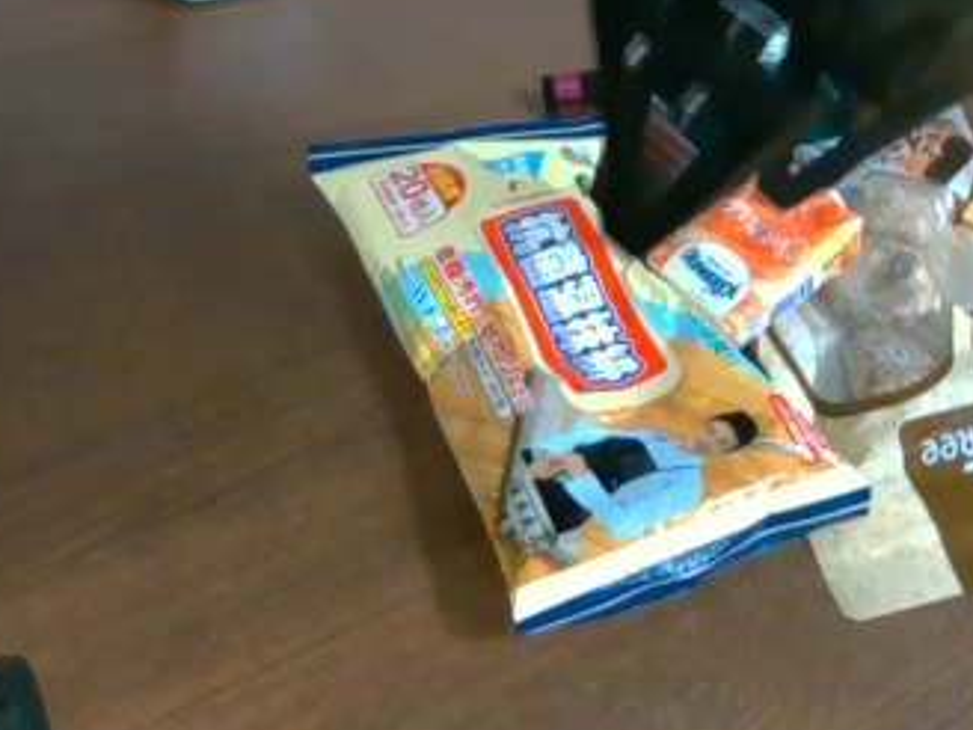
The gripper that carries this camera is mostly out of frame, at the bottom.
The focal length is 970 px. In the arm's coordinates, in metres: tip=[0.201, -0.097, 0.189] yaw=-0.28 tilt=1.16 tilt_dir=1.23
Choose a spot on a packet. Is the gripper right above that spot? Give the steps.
Packet: pixel (648, 467)
Spot straight below the gripper: below the image
Gap right in the image ~ 0.069 m
Gap up in the image ~ 0.148 m
Image right, in the arm's axes = (cos(yaw), sin(yaw)) = (cos(-0.28), sin(-0.28)) = (0.961, -0.276)
Image up, in the arm's axes = (-sin(yaw), cos(yaw)) = (0.276, 0.961)
Move = gap right * image right + gap up * image up = 0.069 * (0.961, -0.276) + 0.148 * (0.276, 0.961) = (0.107, 0.123) m
New position = tip + move = (0.201, -0.097) + (0.107, 0.123) = (0.308, 0.026) m
Length of the move = sqrt(0.107**2 + 0.123**2) = 0.163 m
Lined up (within 0.02 m)? 0.163 >= 0.02, so no
